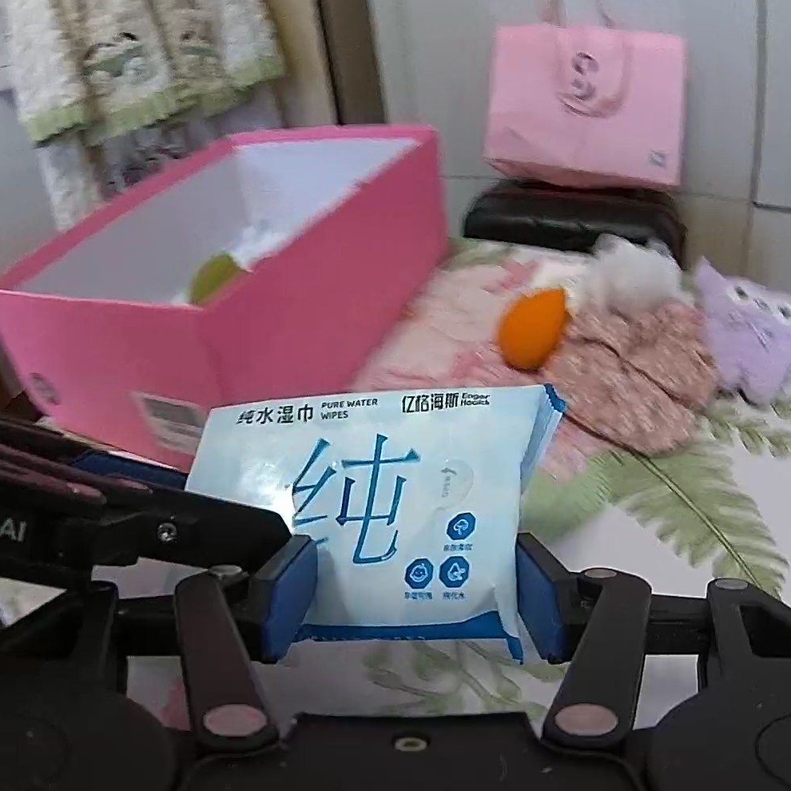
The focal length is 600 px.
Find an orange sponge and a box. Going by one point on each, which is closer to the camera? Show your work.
Orange sponge: pixel (530, 329), depth ~ 33.4 cm
Box: pixel (130, 369), depth ~ 27.3 cm
Depths: 27.3 < 33.4
Closer to the camera: box
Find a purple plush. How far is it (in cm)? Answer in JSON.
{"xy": [761, 333], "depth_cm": 30.4}
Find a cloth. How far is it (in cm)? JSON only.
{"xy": [135, 8], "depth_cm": 80.9}
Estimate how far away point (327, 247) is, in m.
0.304
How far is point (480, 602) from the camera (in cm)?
12.9
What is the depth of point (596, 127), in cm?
81.3
